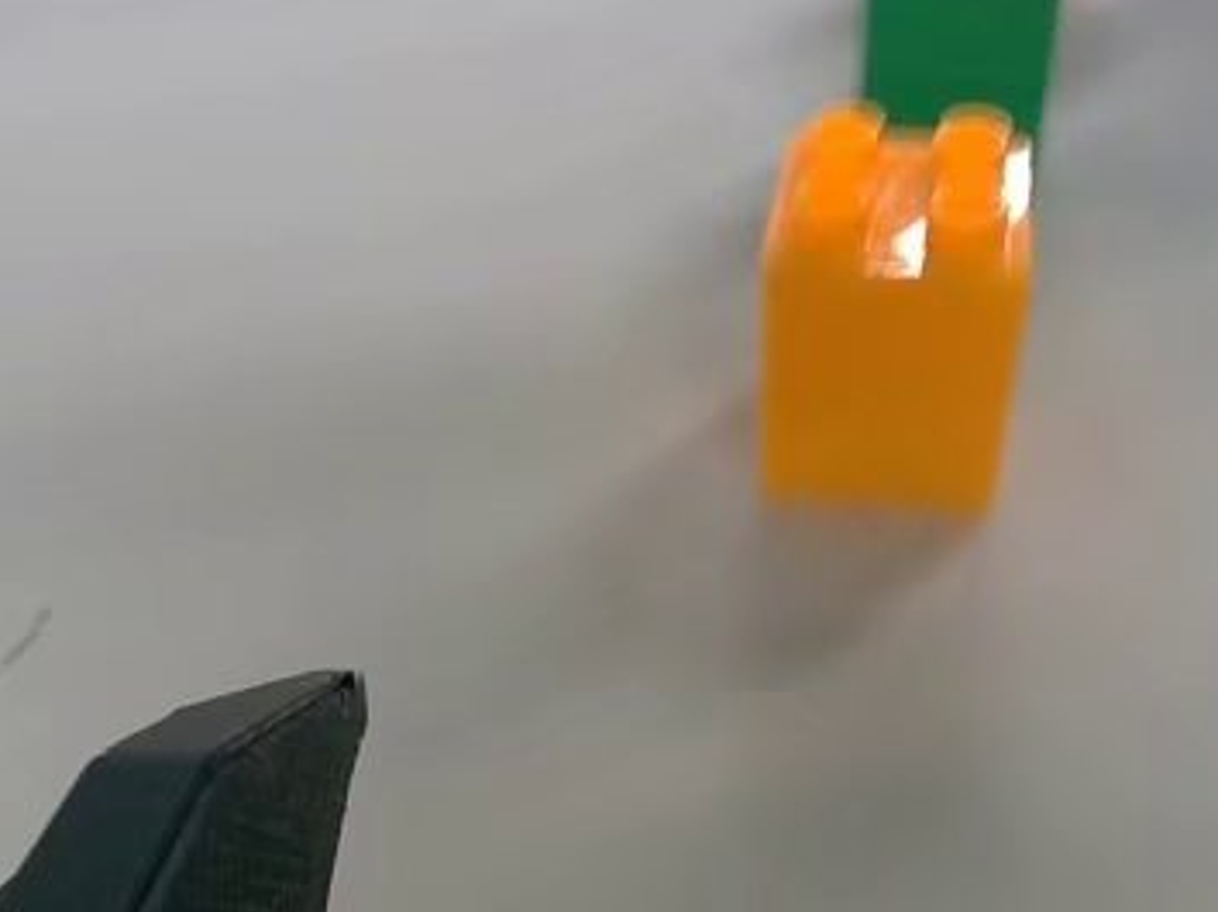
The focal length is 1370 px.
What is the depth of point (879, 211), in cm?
17.8
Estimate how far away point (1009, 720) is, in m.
0.156
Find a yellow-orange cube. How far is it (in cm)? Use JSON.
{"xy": [899, 239], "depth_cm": 17.4}
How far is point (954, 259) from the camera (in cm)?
16.8
